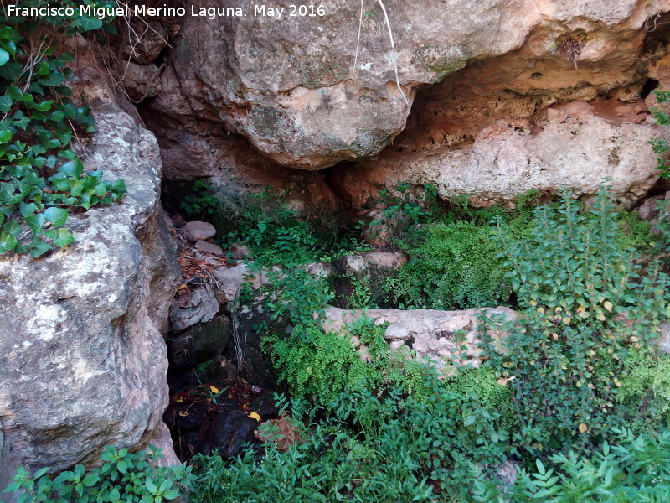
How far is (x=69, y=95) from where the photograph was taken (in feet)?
10.7

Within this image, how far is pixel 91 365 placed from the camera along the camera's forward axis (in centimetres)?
262

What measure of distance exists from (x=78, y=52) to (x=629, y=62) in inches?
189

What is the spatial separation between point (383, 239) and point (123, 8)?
11.5 feet

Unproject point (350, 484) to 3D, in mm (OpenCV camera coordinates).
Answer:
(108, 1628, 3121)

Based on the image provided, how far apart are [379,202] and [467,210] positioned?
1.18 m

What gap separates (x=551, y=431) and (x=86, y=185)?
12.3 feet

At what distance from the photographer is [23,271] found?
2588mm

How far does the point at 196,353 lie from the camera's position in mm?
4234

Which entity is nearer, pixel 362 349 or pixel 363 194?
pixel 362 349

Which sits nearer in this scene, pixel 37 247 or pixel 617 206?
pixel 37 247

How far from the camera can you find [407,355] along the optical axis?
3895 millimetres

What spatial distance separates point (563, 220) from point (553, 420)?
5.25 feet

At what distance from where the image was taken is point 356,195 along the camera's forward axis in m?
6.14

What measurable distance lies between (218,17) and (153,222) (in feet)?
7.23

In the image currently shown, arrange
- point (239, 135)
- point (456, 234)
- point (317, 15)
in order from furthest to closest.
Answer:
point (239, 135) > point (456, 234) > point (317, 15)

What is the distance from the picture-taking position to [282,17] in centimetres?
400

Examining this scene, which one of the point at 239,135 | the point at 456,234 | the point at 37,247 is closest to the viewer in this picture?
the point at 37,247

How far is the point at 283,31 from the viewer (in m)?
4.04

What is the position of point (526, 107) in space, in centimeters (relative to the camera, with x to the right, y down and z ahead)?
(211, -158, 493)

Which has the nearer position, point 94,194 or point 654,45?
point 94,194

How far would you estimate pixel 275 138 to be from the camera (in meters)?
4.61

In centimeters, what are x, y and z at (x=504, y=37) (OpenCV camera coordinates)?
(144, -181, 379)
